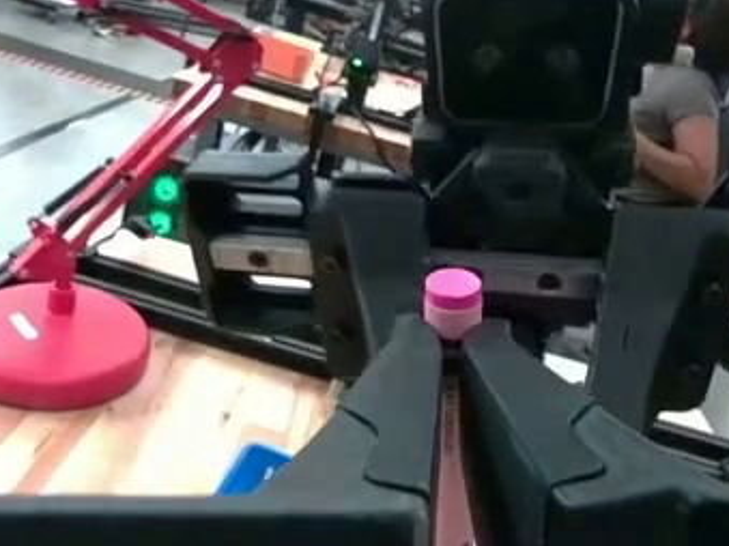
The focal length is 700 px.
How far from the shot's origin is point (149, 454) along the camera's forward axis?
1.694ft

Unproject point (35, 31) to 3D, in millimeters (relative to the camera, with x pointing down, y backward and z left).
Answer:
(-1849, -5261, 2507)

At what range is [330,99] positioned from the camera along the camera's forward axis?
5.706ft

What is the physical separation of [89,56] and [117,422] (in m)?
5.108

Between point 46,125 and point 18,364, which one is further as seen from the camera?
point 46,125

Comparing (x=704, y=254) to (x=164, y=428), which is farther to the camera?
(x=164, y=428)

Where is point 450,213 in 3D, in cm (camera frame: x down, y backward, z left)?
(-1.6, -18.9, -2.4)

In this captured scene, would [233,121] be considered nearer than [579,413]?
No

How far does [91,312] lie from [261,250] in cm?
45.7

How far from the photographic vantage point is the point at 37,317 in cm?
57.8

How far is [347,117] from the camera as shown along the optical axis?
173.0cm

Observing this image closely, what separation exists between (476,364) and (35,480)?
1.512 ft

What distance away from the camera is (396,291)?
0.540ft

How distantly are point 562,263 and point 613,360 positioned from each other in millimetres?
30

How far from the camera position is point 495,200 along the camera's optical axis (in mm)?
184

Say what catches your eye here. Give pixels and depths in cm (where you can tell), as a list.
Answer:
- pink crayon [448,422]
- bench [186,428]: 55.0 cm

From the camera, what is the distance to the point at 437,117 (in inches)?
7.45

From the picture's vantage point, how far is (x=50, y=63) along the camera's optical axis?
15.605 ft
